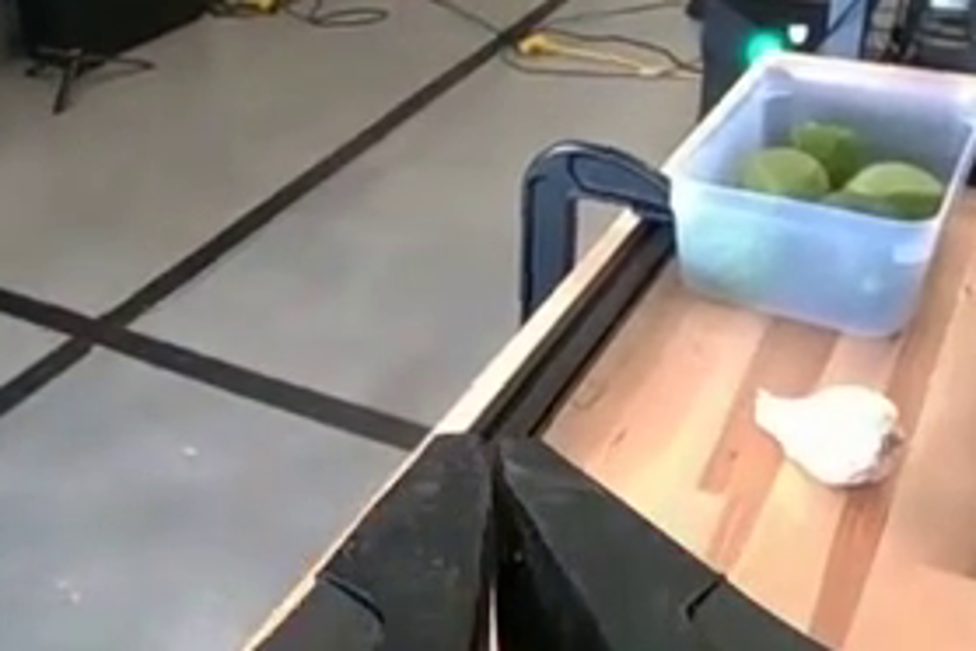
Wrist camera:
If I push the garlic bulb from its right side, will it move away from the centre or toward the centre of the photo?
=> toward the centre
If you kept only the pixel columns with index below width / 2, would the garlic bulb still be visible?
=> no
